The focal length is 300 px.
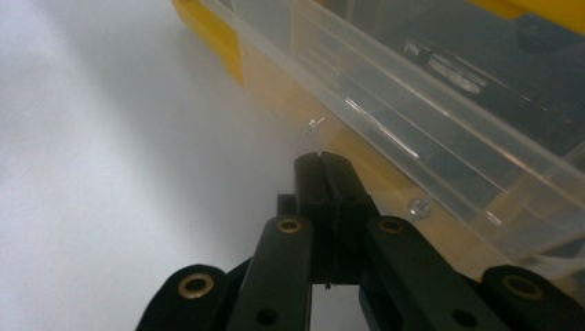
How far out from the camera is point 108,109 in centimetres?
19.1

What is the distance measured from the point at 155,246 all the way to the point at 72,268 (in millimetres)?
38

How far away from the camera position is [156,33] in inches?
9.16

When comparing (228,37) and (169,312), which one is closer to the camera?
(169,312)

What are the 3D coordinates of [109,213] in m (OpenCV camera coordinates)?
(-0.094, 0.024, 0.154)

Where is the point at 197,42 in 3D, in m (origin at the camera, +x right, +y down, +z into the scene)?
(-0.071, -0.095, 0.229)

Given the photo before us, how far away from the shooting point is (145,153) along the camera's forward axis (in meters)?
0.174

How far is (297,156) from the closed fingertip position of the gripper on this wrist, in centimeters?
6.4

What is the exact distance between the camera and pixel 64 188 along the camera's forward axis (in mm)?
161

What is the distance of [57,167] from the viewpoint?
0.550ft

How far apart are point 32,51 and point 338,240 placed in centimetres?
26.5

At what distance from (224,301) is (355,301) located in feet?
0.308

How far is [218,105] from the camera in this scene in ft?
0.639

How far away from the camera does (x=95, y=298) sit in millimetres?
133

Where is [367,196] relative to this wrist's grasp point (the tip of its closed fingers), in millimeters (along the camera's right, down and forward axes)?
(12, 0, -28)

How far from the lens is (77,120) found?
18.6 centimetres

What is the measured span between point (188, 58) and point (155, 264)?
147 mm

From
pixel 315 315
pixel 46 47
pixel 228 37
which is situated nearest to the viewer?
pixel 315 315

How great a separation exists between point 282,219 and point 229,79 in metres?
0.155

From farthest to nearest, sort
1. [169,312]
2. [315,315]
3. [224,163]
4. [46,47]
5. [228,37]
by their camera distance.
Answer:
[46,47], [228,37], [224,163], [315,315], [169,312]

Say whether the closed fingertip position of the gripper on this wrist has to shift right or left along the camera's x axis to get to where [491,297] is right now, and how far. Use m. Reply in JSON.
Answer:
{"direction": "right", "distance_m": 0.030}

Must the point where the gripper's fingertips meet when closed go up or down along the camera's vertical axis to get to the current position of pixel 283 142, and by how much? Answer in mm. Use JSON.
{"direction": "up", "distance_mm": 22}

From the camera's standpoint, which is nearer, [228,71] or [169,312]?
[169,312]

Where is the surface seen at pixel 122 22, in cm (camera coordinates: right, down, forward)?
(-13.6, -11.5, 23.9)

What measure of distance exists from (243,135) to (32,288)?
12.4 centimetres

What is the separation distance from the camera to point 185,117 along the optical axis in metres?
0.189
